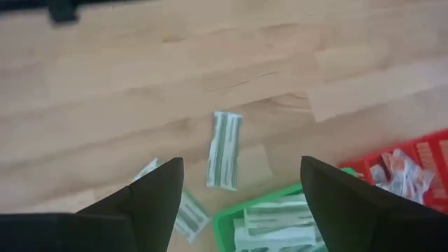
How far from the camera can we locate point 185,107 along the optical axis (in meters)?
0.261

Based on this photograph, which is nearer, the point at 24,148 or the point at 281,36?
the point at 24,148

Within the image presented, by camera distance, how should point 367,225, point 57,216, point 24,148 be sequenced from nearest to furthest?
point 57,216
point 367,225
point 24,148

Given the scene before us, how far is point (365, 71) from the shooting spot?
32.4 cm

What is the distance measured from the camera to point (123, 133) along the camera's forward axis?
242 millimetres

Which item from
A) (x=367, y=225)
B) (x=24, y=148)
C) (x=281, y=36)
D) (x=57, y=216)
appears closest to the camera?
(x=57, y=216)

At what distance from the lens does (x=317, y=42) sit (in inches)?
12.33

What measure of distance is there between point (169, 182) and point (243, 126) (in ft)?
0.644

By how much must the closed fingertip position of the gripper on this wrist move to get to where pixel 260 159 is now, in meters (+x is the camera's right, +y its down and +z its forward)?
(0.033, 0.020, 0.161)

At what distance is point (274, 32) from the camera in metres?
0.300

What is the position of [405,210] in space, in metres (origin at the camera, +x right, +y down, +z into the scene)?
(0.049, 0.022, 0.061)

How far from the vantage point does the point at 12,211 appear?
0.211 m

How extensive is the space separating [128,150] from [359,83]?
313 mm

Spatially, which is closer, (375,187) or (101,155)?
(375,187)

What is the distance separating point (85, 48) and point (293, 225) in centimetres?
29.0

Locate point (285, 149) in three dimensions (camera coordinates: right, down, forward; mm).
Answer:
(76, 27, 280)

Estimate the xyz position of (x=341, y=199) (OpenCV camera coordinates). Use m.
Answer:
(0.040, 0.024, 0.076)

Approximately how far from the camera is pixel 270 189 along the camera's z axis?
26.8 centimetres

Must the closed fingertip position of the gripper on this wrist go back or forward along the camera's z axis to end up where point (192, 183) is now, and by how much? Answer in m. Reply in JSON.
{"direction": "forward", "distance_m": 0.140}

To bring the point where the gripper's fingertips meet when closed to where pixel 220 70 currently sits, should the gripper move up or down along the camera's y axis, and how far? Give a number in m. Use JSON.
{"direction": "up", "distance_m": 0.087}

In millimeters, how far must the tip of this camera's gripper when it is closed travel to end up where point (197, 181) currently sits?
153

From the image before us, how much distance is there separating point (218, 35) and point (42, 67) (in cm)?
19.4

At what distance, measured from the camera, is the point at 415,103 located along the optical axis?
1.101 feet

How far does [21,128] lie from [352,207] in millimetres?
283

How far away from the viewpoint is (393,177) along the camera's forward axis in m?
0.282

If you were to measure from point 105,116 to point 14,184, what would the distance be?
0.337ft

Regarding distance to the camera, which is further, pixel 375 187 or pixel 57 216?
pixel 375 187
